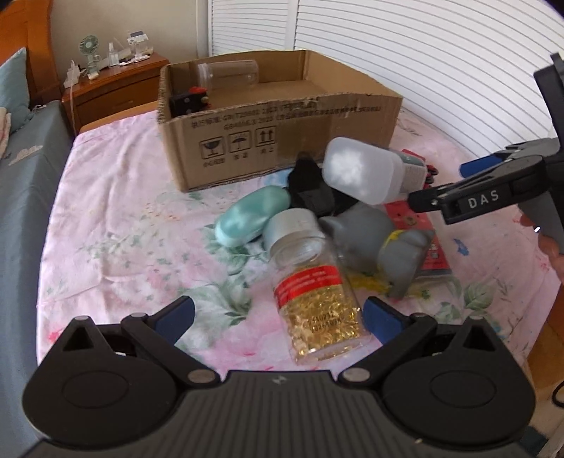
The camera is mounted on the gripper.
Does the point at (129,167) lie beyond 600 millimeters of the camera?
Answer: no
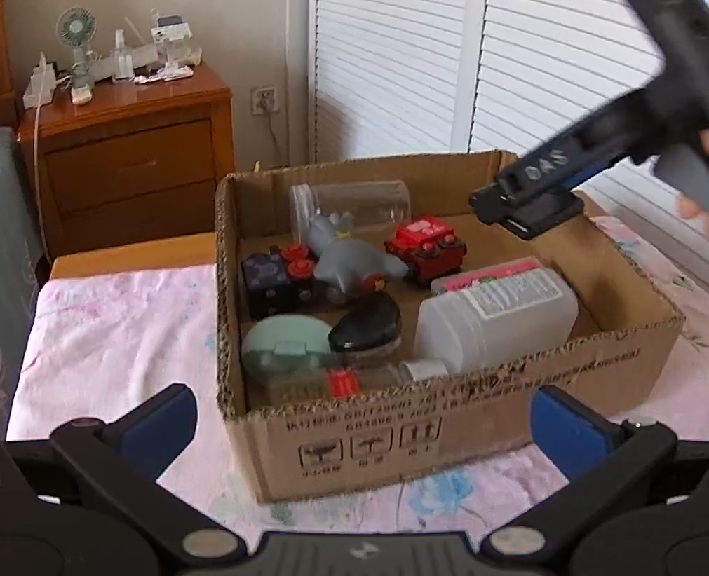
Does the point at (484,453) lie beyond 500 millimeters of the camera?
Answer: no
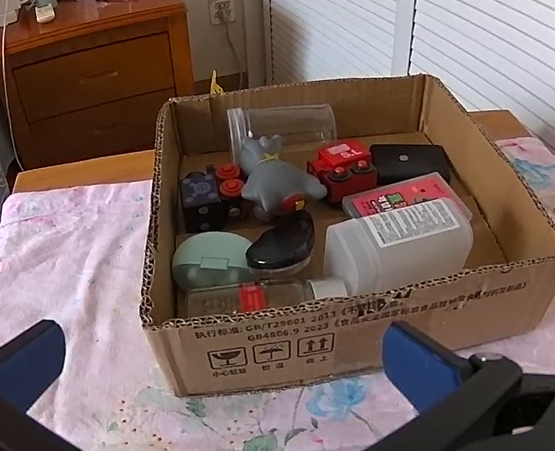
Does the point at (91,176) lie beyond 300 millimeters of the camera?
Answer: yes
